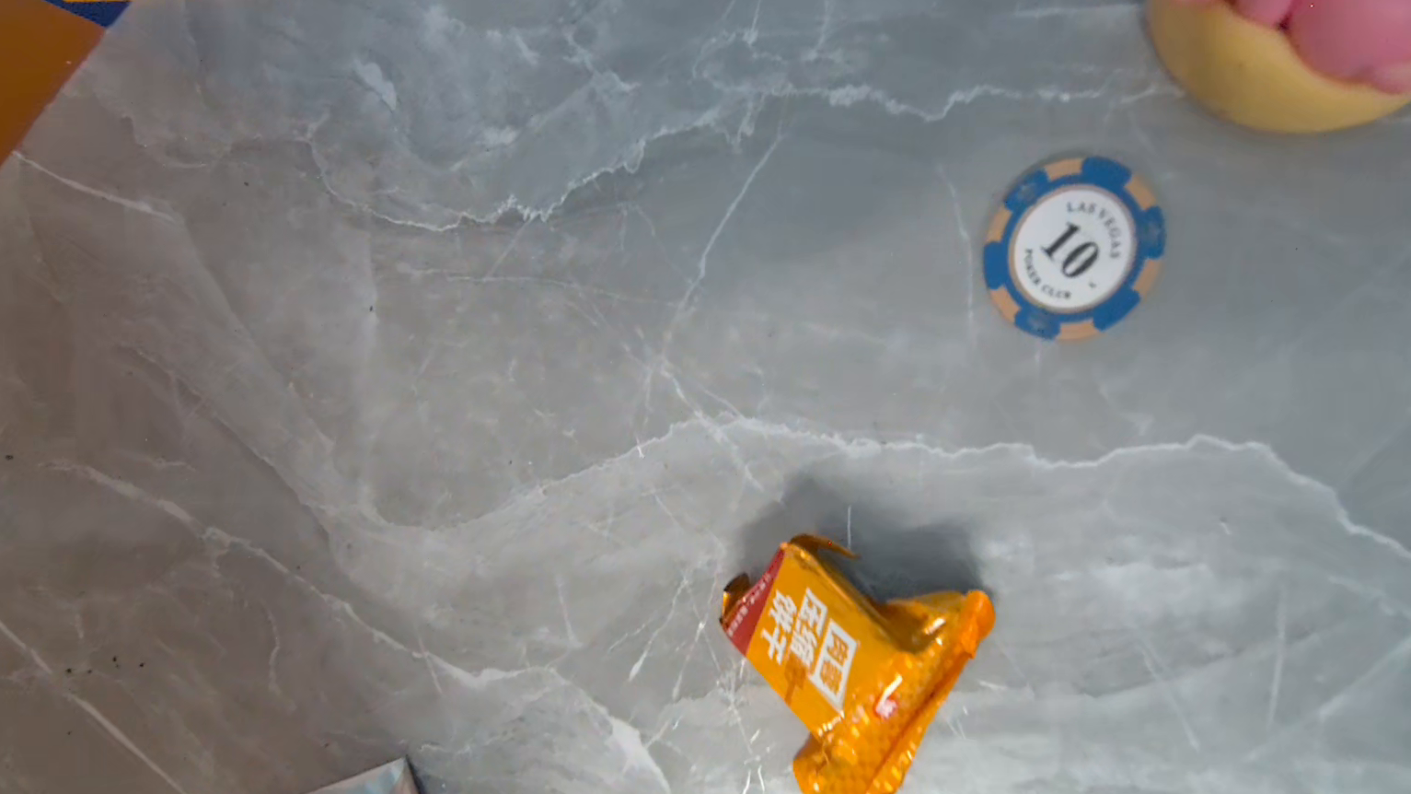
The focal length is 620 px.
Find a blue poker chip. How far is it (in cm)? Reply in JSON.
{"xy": [1075, 236], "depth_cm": 15.2}
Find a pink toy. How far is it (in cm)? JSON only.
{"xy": [1382, 17], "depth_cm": 10.8}
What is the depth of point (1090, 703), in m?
0.164
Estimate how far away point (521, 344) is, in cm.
21.1
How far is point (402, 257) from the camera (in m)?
0.224
